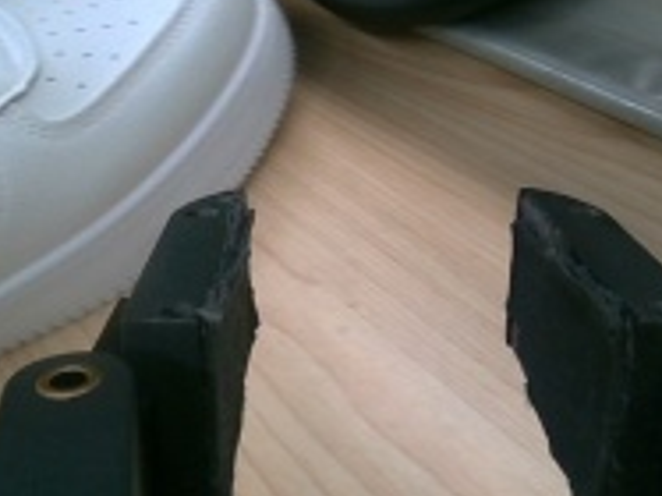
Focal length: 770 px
The camera's distance to pixel x=210, y=30 comes out to 0.212 metres.
The camera's distance to pixel x=122, y=395 comes out to 0.068 metres.
Going straight from pixel x=122, y=395 to pixel x=387, y=97 covers 0.195 metres.
Depth comparison of pixel x=387, y=97 and pixel x=200, y=334: the farther is pixel x=387, y=97.
Relative to pixel x=554, y=494, pixel x=561, y=30 is further back by 0.070 metres.
In camera coordinates, pixel x=203, y=398 has a depth of 0.074 metres.
